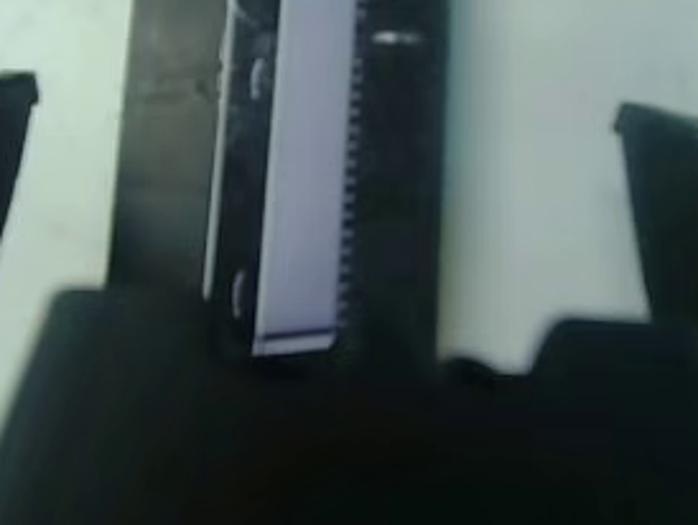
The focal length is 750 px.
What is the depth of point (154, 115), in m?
0.123
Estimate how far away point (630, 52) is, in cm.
15.2
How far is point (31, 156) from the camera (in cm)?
14.8
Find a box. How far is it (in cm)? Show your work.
Pixel: (286, 64)
Edges: (127, 61), (445, 75)
Apparent size = sqrt((445 - 127)**2 + (75 - 61)**2) = 318 px
True size ~ 5.3 cm
Depth = focal length * true size / apparent size = 750 * 5.3 / 318 = 12.5 cm
